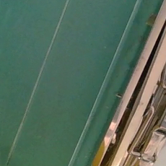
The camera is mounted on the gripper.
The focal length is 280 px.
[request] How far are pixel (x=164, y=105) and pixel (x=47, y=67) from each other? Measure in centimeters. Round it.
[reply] 4 centimeters
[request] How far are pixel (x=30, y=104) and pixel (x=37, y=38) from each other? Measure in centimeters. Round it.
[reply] 2 centimeters
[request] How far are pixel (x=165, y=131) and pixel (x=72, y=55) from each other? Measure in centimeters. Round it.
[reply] 4 centimeters
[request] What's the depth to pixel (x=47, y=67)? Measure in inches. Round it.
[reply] Somewhere near 3 inches.
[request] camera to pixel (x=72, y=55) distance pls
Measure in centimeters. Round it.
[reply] Around 8 centimeters.
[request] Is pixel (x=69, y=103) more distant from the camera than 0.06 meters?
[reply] yes
